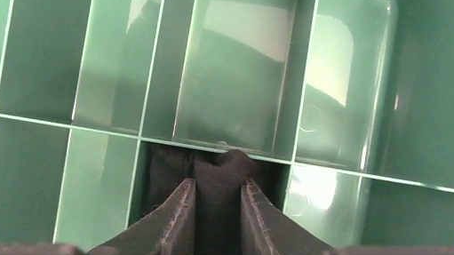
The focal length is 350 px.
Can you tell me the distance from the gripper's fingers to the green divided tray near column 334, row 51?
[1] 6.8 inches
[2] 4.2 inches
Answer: [2] 4.2 inches
